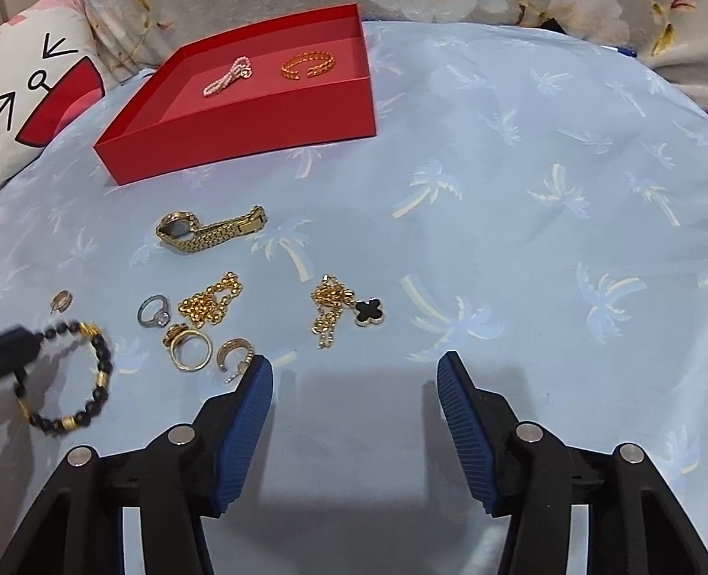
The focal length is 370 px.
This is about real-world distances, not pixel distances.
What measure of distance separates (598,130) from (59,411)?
1.429ft

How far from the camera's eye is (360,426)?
13.1 cm

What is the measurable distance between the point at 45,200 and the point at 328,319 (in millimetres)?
380

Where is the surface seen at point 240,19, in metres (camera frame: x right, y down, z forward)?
(-0.180, -0.416, 0.441)

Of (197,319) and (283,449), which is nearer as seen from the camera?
(283,449)

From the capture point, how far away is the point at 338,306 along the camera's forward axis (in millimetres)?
167

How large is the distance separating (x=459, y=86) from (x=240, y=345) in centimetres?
28.4

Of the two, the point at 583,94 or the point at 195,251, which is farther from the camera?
the point at 583,94

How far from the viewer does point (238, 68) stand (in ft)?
1.163

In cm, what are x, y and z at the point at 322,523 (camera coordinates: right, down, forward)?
(-1.1, 8.3, 10.9)

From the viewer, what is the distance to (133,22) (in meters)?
0.432

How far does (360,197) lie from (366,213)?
0.053 feet

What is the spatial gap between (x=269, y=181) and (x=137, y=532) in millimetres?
222

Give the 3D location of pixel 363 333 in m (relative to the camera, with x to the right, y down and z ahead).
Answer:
(0.004, 0.020, 0.157)

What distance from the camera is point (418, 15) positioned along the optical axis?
0.402 metres

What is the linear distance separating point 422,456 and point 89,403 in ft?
0.517

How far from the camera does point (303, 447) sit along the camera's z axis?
0.128 meters

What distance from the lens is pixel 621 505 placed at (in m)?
0.049

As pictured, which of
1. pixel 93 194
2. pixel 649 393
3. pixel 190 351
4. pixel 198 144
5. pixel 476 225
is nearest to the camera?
pixel 649 393

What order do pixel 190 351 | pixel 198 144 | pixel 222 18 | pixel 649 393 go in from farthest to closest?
1. pixel 222 18
2. pixel 198 144
3. pixel 190 351
4. pixel 649 393

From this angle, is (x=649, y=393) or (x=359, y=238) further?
(x=359, y=238)

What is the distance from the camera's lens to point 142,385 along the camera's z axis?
150 millimetres

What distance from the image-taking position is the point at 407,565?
9.6cm
